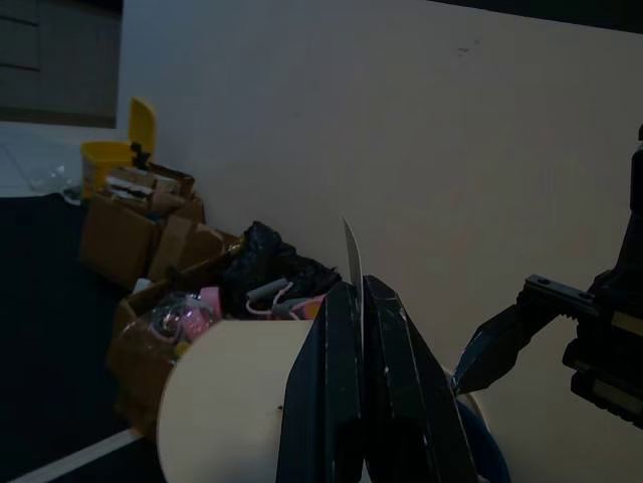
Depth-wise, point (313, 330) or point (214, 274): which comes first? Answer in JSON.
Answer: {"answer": "point (313, 330)"}
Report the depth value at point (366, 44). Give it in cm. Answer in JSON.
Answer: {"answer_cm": 87.2}
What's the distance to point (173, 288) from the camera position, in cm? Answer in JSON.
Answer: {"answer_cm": 84.9}
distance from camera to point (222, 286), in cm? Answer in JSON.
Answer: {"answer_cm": 92.8}
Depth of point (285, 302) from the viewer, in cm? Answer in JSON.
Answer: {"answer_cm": 84.2}
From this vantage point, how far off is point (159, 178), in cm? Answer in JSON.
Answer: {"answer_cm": 114.8}
